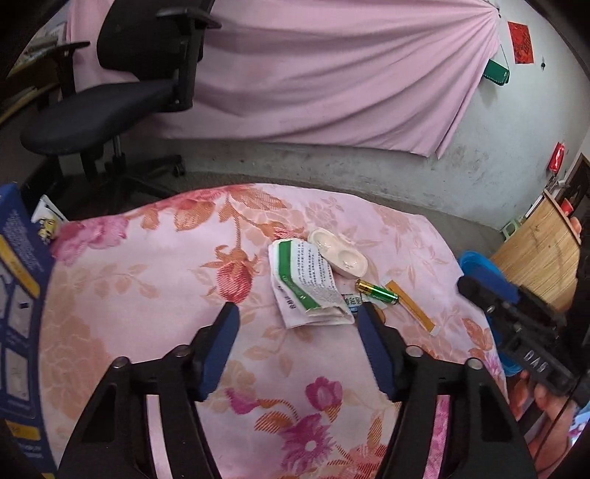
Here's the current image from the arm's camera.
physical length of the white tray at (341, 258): 5.8 cm.
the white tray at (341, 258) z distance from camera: 19.0 cm.
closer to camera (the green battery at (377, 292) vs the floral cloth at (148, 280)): The floral cloth.
